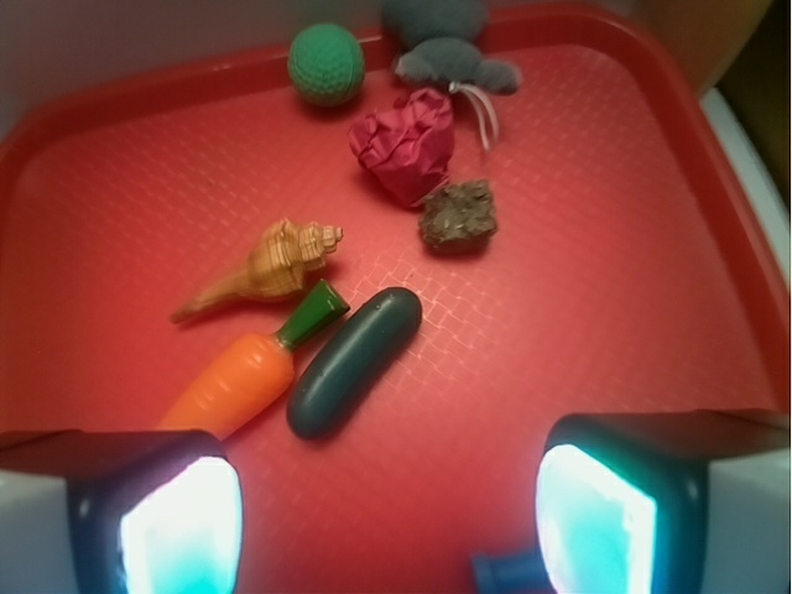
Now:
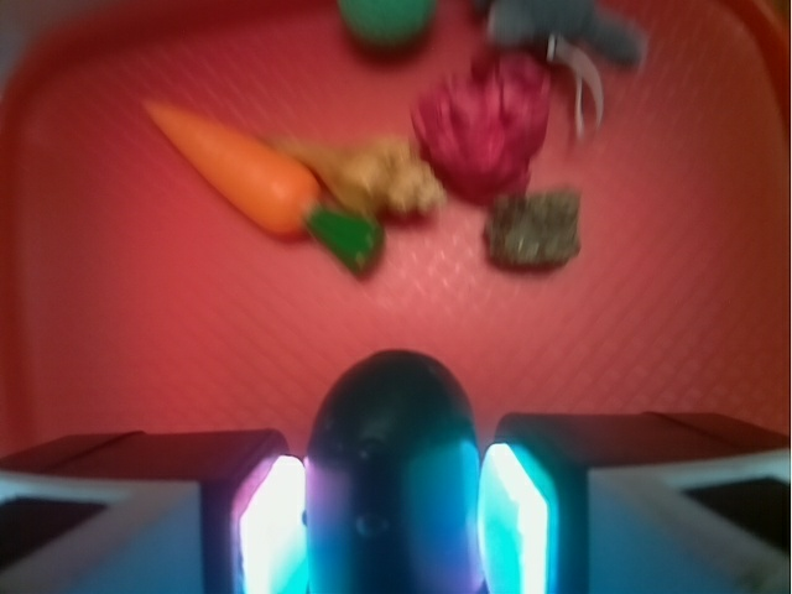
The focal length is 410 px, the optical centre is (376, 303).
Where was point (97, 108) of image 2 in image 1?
[84, 162]
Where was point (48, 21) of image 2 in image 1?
[47, 97]
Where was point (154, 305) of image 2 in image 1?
[122, 319]
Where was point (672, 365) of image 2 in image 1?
[604, 327]
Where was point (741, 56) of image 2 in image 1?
[612, 85]
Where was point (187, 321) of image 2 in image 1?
[153, 331]
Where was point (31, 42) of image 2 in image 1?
[30, 113]
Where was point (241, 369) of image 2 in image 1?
[204, 371]
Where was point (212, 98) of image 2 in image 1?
[185, 149]
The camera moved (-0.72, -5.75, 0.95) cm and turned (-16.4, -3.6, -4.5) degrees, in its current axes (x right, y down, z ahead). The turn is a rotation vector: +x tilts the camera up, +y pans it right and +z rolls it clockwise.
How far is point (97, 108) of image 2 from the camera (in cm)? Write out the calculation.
Match in image 1: (84, 162)
Lens distortion: too large to triangulate
Estimated depth ≈ 18.9 cm
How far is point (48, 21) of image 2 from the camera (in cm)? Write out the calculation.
Match in image 1: (47, 97)
Lens distortion: too large to triangulate
Estimated depth ≈ 18.5 cm
